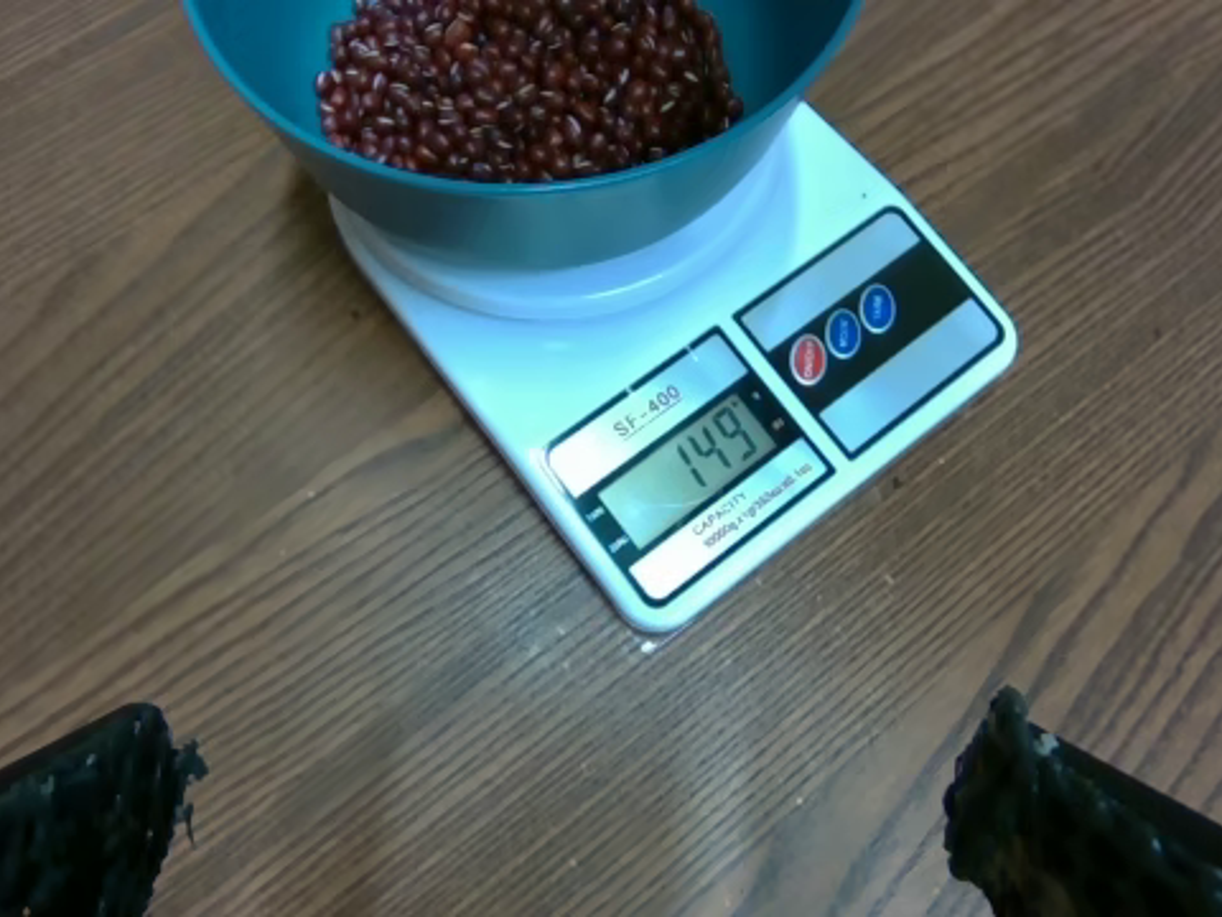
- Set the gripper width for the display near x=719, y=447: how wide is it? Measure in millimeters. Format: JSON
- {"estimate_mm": 20}
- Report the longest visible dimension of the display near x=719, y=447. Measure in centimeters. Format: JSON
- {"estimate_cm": 5.1}
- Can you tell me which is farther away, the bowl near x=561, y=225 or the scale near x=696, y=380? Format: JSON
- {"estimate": "scale"}
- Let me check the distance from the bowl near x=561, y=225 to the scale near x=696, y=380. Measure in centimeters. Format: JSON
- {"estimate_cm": 7.4}
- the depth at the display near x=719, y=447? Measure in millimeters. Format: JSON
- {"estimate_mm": 240}
